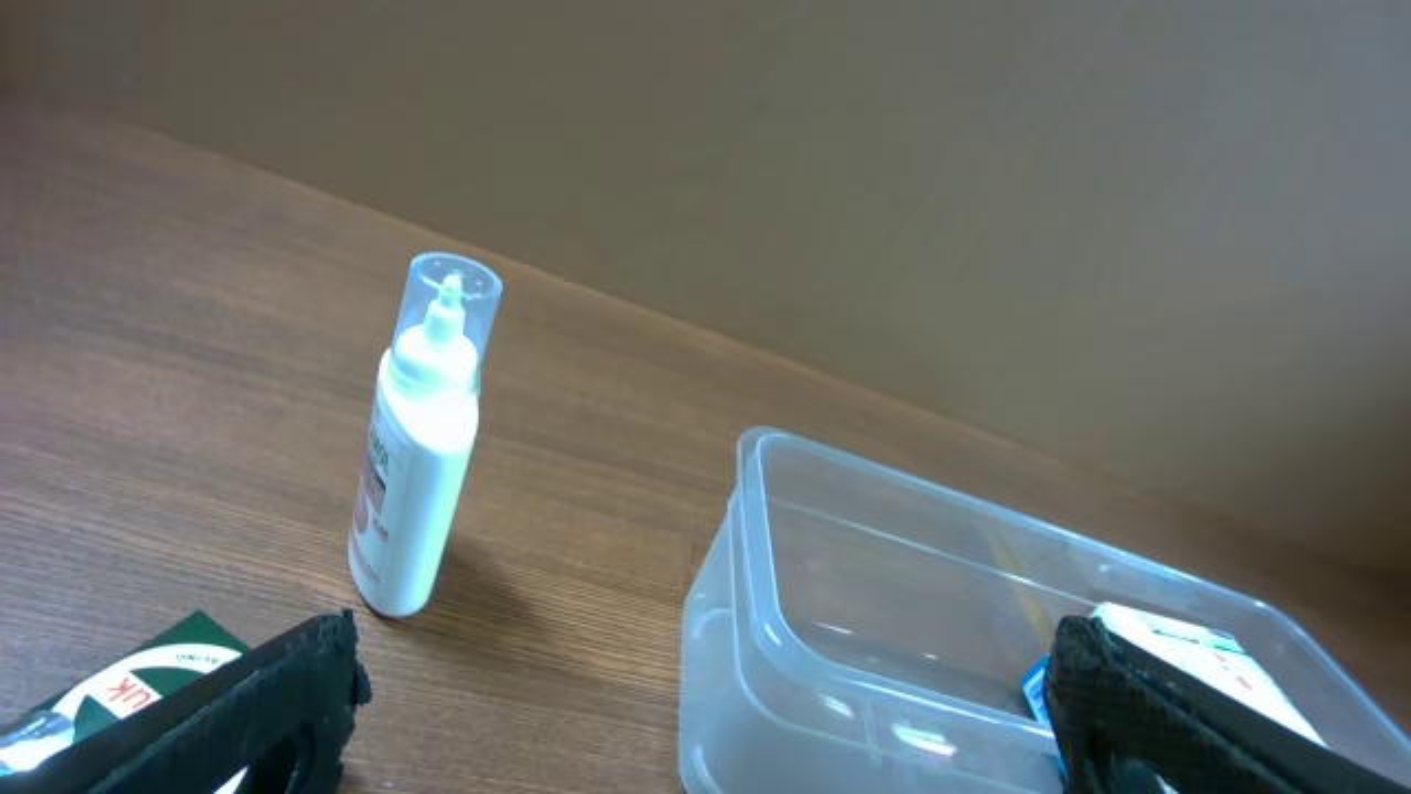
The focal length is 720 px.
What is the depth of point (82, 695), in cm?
19.3
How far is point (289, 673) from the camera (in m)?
0.080
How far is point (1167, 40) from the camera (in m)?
0.514
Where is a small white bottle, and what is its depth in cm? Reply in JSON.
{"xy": [424, 426], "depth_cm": 23.5}
